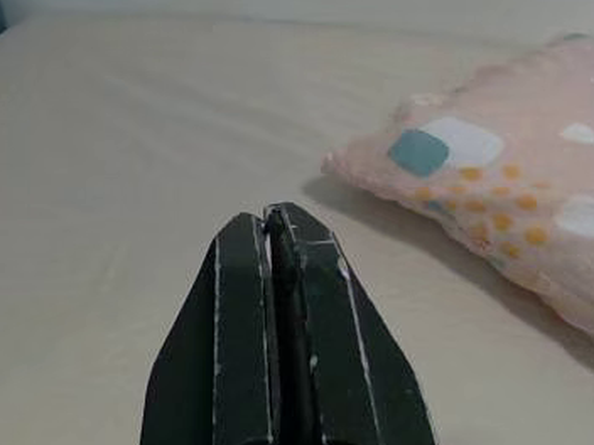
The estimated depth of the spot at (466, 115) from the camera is 0.625 meters.
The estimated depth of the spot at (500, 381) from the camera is 0.565 meters.
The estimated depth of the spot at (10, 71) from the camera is 0.942 meters.
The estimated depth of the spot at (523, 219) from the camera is 0.562 meters.
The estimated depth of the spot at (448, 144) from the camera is 0.610 meters.
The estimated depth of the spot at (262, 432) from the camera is 0.068 meters.
